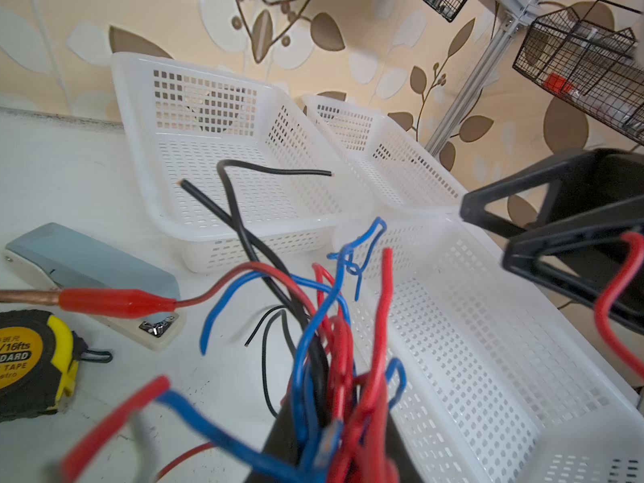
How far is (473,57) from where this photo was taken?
0.70m

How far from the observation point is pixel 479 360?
1.282ft

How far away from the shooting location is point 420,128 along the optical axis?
0.80 meters

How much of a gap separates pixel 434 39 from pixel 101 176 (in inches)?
27.72

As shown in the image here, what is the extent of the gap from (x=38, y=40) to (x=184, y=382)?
46.7 centimetres

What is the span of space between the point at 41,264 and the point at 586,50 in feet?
2.91

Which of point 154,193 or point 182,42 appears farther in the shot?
point 182,42

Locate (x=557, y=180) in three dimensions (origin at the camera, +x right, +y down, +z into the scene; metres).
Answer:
(0.145, -0.035, 0.158)

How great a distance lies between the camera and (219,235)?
24.4 centimetres

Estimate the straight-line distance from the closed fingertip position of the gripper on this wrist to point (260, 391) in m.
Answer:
0.20

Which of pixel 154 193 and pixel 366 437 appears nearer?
pixel 366 437

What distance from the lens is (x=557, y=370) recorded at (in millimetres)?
333

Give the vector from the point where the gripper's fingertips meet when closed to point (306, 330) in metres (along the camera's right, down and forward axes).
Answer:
(-0.009, -0.022, 0.000)

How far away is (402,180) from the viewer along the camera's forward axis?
631mm

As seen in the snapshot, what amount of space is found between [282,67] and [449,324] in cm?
52.9

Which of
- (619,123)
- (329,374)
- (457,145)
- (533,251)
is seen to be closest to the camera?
(329,374)

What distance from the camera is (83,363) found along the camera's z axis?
237 millimetres

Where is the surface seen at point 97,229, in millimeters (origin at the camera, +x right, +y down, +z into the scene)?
(-256, -13, 322)

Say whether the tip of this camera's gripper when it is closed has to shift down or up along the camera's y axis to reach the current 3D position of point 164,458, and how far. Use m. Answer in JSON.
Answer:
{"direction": "down", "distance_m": 0.107}

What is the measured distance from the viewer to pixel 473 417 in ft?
1.07

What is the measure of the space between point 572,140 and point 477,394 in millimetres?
596

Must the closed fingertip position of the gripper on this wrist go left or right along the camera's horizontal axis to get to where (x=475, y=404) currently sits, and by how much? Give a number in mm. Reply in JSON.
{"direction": "right", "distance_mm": 195}

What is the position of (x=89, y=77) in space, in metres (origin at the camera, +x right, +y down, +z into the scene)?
(-0.350, -0.232, 0.426)

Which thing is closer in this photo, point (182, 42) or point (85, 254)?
point (85, 254)

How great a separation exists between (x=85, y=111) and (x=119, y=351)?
39.9 centimetres

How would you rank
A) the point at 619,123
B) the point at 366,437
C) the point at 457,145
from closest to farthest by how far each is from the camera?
the point at 366,437 < the point at 619,123 < the point at 457,145

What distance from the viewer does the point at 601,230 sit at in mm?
109
